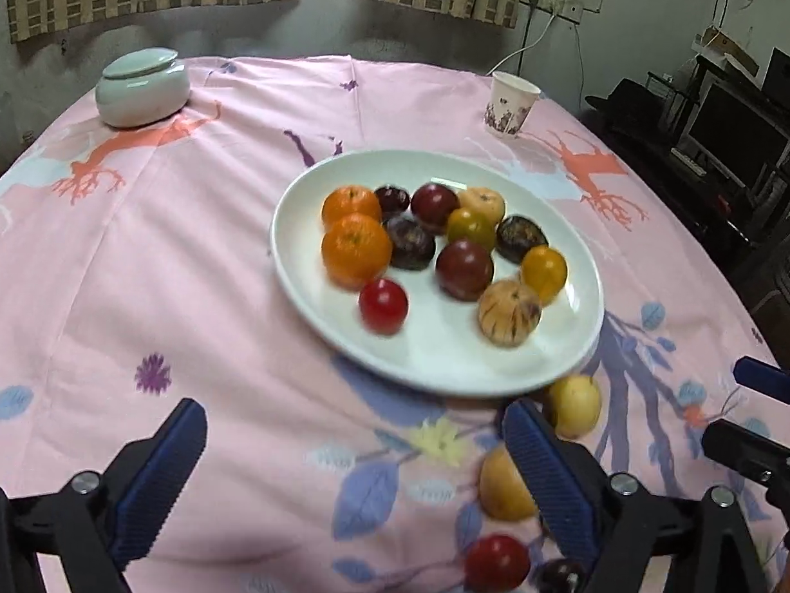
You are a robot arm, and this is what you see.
Would a hand coming straight in from the right edge of the frame pass the smaller red tomato seen at (384, 299)'s horizontal position before reaching the paper cup's?
No.
If detections are sorted by top-left-origin y in ascending order, which comes first, the smaller red tomato seen at (384, 299) or the paper cup?
The paper cup.
With a gradient filter shading the lower part of the frame, which of the smaller red tomato seen at (384, 299) or the paper cup receives heavier shading?
The smaller red tomato.
If this photo were printed on thin paper and held up to a light, would the smaller red tomato seen at (384, 299) look to the left or right of the paper cup when seen from the back?
Right.
Suppose a radar at the camera lens pinged once. Would the echo off the smaller red tomato seen at (384, 299) arrive after the echo off the paper cup?
No.
